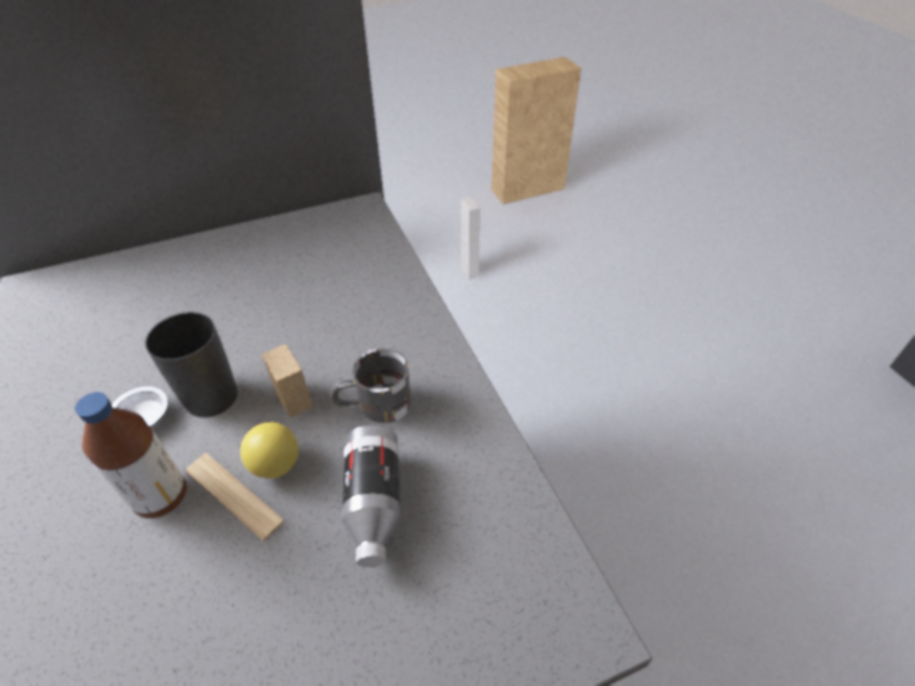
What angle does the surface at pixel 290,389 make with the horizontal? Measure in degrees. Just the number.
90

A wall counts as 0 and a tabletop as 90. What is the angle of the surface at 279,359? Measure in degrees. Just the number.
90

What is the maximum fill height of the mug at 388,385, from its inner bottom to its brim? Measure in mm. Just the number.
67

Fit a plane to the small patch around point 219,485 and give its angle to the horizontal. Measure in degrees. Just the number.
1

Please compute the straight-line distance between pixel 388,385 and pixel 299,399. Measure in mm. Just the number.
121

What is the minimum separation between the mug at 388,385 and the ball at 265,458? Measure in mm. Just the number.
64

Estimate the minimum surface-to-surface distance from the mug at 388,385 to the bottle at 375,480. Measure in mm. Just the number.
46

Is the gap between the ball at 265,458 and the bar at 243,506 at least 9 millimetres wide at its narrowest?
Yes.

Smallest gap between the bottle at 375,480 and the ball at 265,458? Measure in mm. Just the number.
57

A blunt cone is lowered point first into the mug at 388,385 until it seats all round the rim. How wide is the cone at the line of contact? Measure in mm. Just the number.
67

